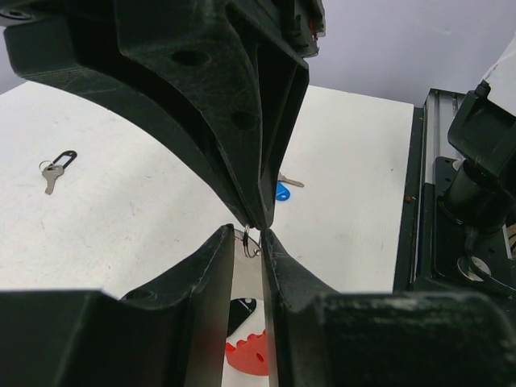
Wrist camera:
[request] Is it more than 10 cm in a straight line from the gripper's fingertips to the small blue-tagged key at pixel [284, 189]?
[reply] Yes
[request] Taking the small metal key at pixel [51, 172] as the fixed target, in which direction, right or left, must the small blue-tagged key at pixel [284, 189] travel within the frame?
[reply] Left
